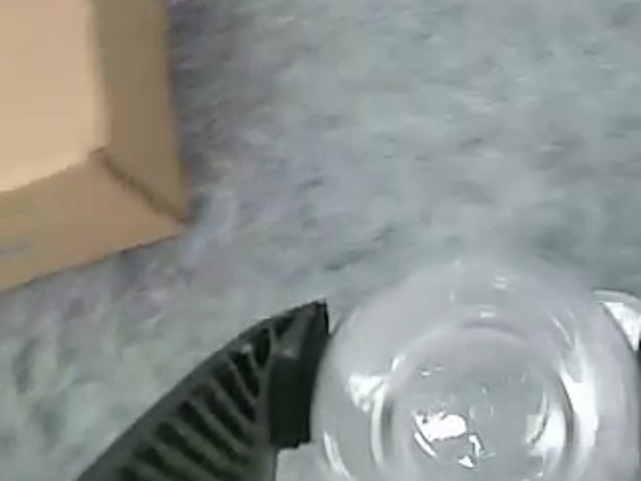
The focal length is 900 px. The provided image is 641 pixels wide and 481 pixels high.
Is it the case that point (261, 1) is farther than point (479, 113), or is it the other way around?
point (261, 1)

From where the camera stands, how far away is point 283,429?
12.0 centimetres

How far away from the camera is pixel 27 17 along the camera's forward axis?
0.33 m

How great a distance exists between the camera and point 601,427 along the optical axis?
0.12m

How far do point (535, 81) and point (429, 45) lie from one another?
36mm

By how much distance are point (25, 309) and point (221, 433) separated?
0.19 m

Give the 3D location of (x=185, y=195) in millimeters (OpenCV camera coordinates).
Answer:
(-39, -13, 273)

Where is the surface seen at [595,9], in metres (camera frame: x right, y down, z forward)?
(0.082, -0.069, 0.260)

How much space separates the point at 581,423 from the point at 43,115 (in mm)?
237

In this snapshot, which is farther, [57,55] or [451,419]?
[57,55]

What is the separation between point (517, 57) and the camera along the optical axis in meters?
0.26

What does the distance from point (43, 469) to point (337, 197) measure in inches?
4.26

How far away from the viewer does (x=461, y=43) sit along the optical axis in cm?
27.0

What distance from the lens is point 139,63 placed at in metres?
0.27

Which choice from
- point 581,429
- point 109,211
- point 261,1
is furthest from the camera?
point 261,1

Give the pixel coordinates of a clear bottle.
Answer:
[471,421]

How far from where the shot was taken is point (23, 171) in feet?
0.74

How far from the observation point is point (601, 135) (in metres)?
0.24
